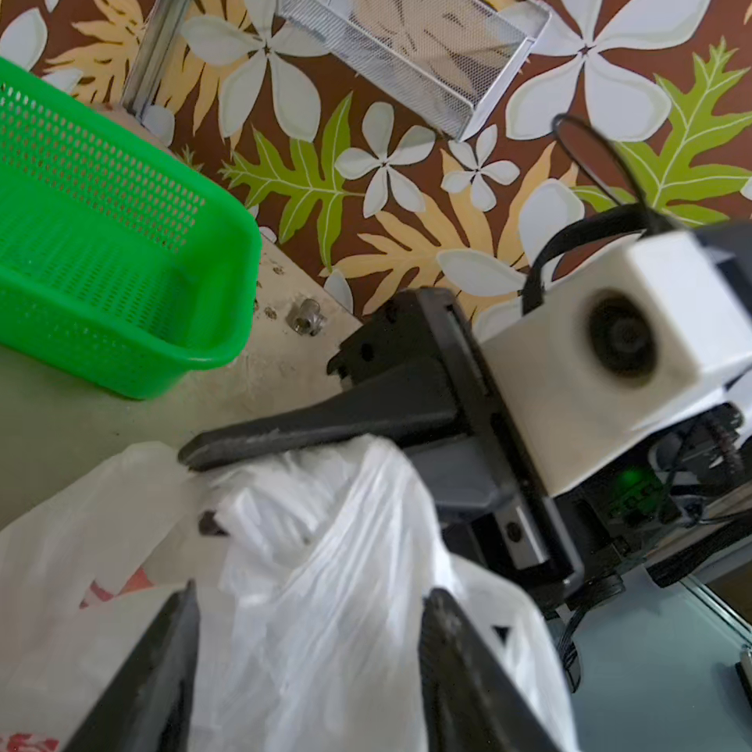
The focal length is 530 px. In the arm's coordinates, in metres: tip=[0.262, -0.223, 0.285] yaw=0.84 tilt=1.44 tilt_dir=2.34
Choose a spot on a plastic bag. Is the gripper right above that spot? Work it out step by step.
Plastic bag: pixel (324, 567)
Where the gripper would land: (266, 665)
Error right in the image ~ 0.008 m
Error up in the image ~ 0.017 m
Image right, in the arm's axes = (cos(yaw), sin(yaw)) = (cos(0.84), sin(0.84)) = (0.667, 0.745)
Image up, in the arm's axes = (-sin(yaw), cos(yaw)) = (-0.745, 0.667)
Move = error right * image right + error up * image up = 0.008 * (0.667, 0.745) + 0.017 * (-0.745, 0.667) = (-0.007, 0.017) m
Target = tip + move = (0.262, -0.223) + (-0.007, 0.017) = (0.255, -0.206) m
Length of the move = sqrt((-0.007)**2 + 0.017**2) = 0.018 m
Lined up (within 0.02 m)? 0.018 < 0.02, so yes
